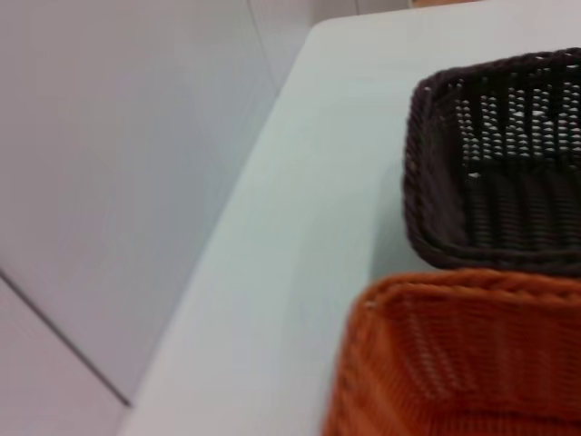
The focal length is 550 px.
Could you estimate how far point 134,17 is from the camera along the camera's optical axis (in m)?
0.493

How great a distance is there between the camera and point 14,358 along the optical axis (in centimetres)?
37.4

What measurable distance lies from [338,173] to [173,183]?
0.197 meters

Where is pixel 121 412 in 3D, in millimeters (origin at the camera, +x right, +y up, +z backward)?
(-136, -161, -466)

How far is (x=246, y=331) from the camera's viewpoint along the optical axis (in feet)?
1.694

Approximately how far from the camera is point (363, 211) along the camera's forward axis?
0.589m

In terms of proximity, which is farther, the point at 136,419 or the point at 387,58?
the point at 387,58

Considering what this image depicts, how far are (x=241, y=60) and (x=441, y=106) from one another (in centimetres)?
26.9

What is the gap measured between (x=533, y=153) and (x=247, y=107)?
340mm

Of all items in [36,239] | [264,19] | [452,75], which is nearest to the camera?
[36,239]

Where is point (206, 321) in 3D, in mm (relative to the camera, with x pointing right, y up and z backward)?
(-75, -98, -536)

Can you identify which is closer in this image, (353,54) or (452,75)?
(452,75)

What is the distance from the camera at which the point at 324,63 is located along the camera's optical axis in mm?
826

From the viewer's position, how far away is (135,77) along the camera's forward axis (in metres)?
0.493

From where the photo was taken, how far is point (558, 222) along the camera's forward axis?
49.6 cm

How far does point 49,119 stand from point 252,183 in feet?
0.984

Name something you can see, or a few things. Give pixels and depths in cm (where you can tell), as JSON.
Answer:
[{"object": "orange basket", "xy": [454, 355]}, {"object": "brown basket", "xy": [490, 173], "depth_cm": 56.1}]

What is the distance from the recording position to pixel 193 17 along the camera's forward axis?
58.5cm
